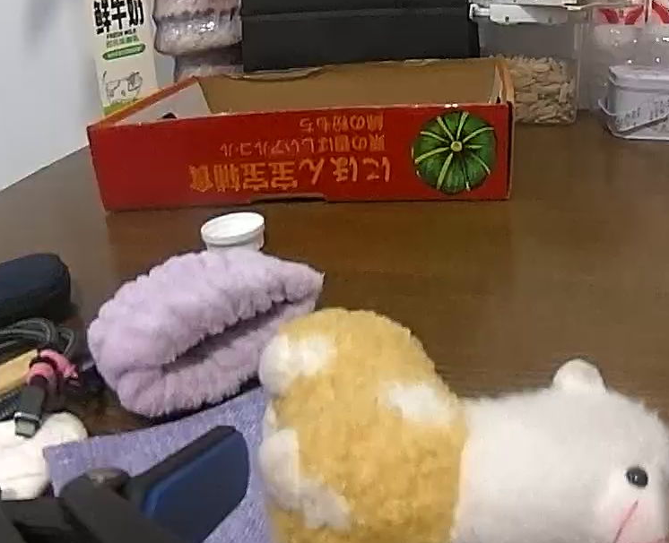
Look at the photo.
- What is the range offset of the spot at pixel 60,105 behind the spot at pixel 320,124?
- 524 millimeters.
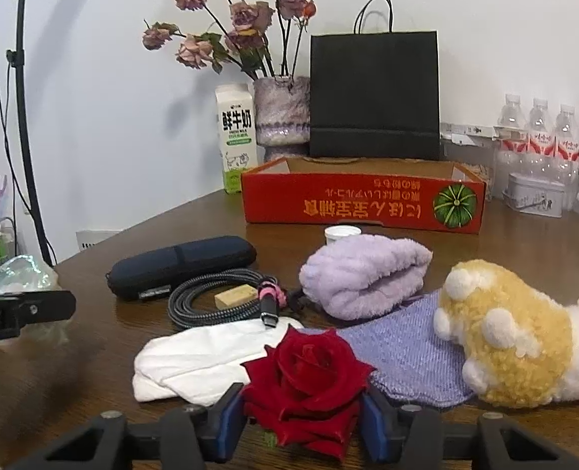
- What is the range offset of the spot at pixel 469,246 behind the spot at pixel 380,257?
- 157 millimeters.
